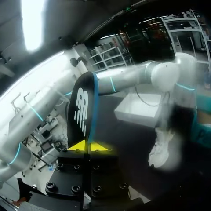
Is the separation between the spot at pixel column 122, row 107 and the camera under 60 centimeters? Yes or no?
No.

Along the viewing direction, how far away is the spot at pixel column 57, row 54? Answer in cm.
377.2 centimeters.

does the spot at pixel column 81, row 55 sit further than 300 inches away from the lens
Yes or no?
No.

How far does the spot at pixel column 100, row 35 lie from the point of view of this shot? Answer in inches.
154.5 inches.

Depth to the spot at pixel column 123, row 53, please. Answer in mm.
3205 millimeters.

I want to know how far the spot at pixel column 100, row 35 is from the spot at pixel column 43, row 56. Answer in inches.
123.4 inches.

